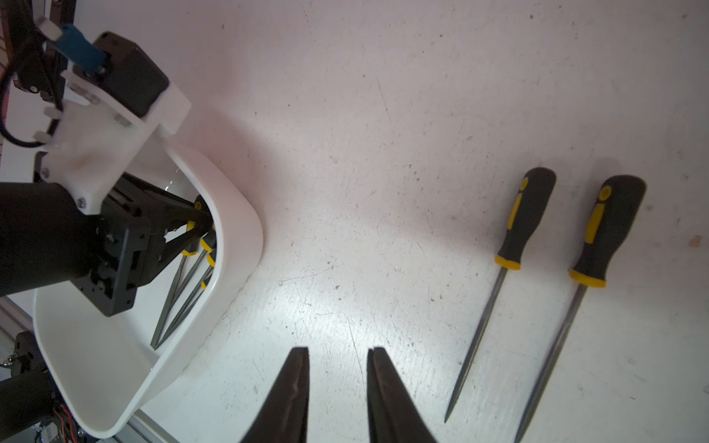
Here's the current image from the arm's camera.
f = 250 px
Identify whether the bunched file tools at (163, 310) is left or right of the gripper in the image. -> Going by the photo, left.
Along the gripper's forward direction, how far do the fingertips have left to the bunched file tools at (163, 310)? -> Roughly 142 mm.
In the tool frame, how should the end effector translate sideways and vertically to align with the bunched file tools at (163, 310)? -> Go 201 mm to the left and 119 mm down.
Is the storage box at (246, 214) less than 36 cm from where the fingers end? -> Yes.
